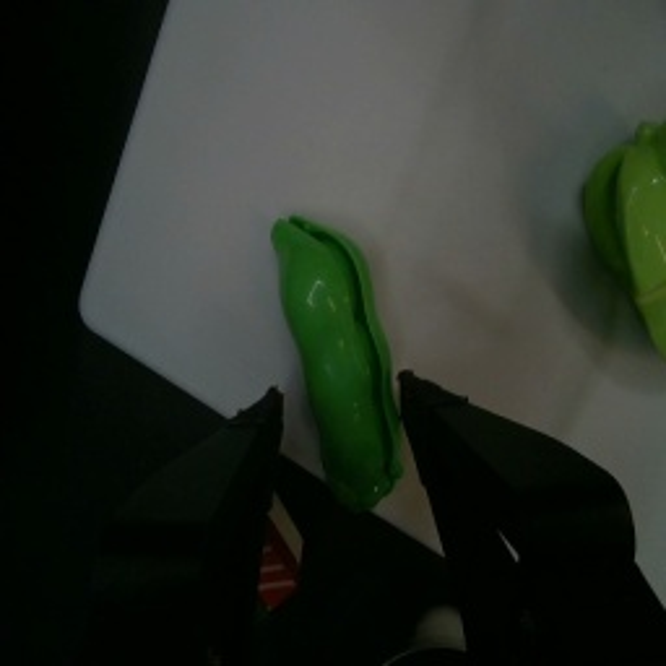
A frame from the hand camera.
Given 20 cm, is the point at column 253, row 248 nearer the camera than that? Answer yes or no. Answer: yes
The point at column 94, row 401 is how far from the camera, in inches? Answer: 6.9 in
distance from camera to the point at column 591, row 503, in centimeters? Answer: 7.2 cm
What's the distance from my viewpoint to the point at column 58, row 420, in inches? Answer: 6.9 in
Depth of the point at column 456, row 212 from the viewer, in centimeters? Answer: 15.6 cm
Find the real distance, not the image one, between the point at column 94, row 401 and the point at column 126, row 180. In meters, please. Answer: 0.073 m
